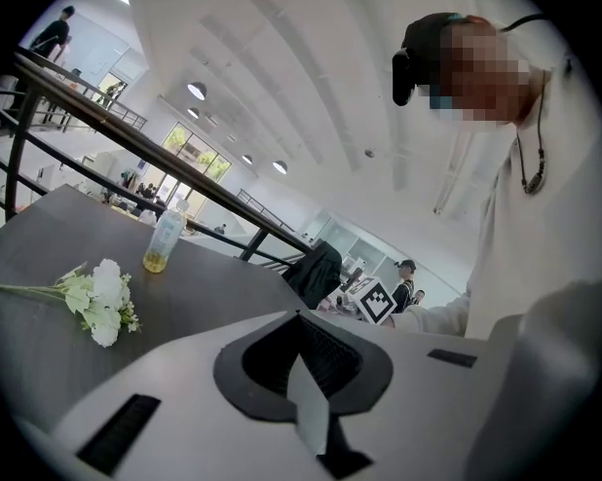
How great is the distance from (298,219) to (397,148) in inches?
137.39

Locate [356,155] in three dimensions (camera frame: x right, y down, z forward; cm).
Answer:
(151.6, -233.1, 356.4)

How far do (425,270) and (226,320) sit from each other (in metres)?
3.65

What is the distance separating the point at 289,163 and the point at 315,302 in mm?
6299

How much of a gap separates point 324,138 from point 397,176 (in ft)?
7.31

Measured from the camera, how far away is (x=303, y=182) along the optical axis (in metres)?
5.26

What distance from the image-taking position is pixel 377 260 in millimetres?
4520

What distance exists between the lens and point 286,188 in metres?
5.66

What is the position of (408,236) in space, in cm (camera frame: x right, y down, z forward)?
(245.6, -9.2, 294.3)

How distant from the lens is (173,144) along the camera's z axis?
13.393ft

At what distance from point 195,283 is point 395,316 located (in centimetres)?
54.5

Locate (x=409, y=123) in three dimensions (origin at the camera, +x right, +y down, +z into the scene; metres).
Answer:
(1.848, -1.972, 1.750)

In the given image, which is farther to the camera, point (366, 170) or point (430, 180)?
point (366, 170)

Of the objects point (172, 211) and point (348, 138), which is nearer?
point (172, 211)

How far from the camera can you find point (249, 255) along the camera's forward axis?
93.8cm

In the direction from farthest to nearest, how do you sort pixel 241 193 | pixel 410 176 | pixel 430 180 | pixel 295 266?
pixel 241 193 → pixel 410 176 → pixel 430 180 → pixel 295 266

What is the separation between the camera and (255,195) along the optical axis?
6486 millimetres

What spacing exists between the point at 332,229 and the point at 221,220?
16.012 ft

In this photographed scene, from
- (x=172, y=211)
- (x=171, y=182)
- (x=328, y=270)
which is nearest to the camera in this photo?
(x=172, y=211)

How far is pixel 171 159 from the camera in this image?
1.374 feet

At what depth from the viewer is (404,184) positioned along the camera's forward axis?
3.11 meters

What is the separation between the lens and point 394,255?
13.711ft
